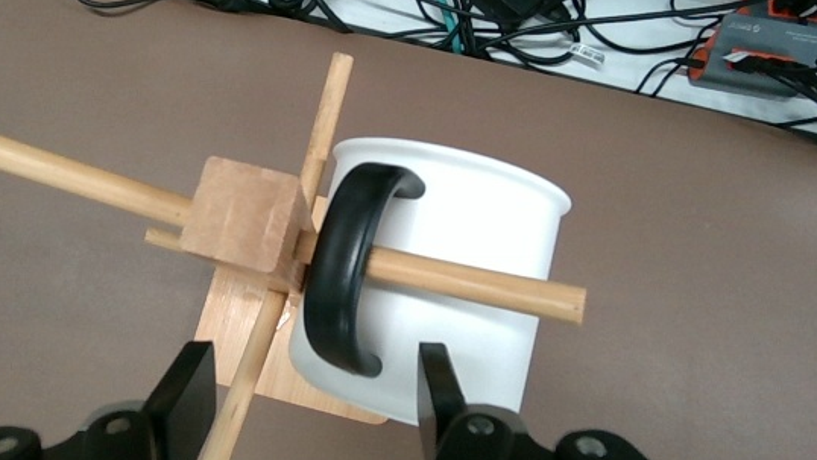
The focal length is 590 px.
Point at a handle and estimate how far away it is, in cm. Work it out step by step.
Position in the image: (350, 267)
Edges: (334, 365), (381, 162)
Span in the image = sqrt((381 - 334)^2 + (365 - 162)^2) = 208 px
Real span: about 6.1 cm
Depth = focal length * real span / span in the image = 590 * 6.1 / 208 = 17.3 cm
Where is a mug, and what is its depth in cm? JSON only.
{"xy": [465, 211], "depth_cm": 19.0}
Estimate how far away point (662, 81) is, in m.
0.552
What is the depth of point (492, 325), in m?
0.191
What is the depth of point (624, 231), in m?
0.504
